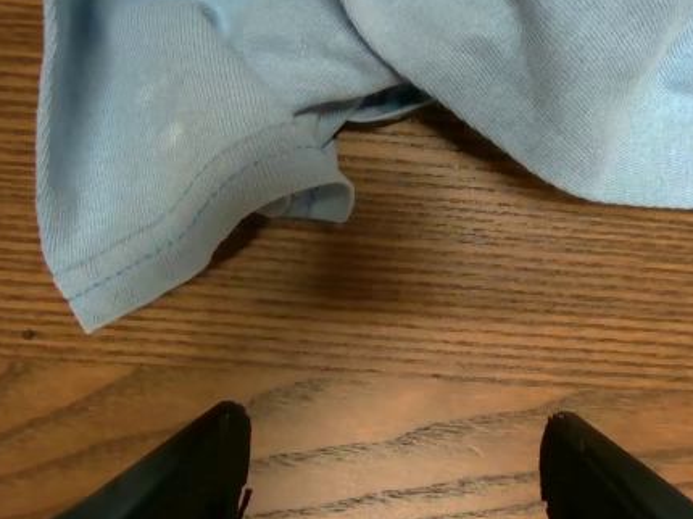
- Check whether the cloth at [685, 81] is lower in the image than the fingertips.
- no
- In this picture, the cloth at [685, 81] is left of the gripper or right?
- right
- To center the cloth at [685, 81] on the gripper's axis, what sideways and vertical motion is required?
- right 0.071 metres and up 0.052 metres
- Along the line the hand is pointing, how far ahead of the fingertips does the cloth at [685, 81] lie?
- about 0.062 metres
